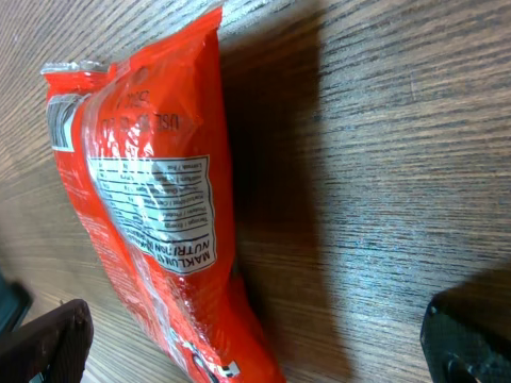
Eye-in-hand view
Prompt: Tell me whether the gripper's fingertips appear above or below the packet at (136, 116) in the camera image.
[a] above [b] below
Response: b

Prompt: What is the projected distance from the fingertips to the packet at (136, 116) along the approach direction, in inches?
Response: 0.3 in.

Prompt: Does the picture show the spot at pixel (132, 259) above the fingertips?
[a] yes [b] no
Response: a

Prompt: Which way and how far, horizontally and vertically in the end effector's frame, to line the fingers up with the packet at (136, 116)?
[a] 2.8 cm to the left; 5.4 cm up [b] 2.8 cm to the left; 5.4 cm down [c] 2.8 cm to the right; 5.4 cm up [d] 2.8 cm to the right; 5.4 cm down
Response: a

